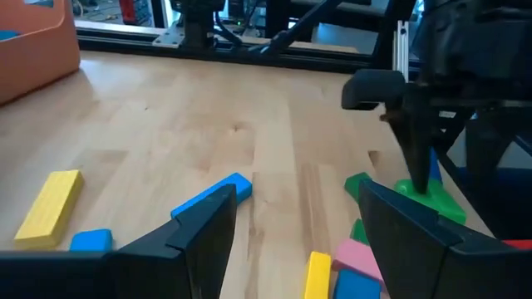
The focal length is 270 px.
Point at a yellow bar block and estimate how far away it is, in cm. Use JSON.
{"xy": [41, 231], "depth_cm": 20.0}
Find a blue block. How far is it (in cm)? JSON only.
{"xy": [91, 240], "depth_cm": 19.7}
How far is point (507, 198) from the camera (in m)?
0.294
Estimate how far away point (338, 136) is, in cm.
36.0
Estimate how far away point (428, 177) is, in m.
0.229
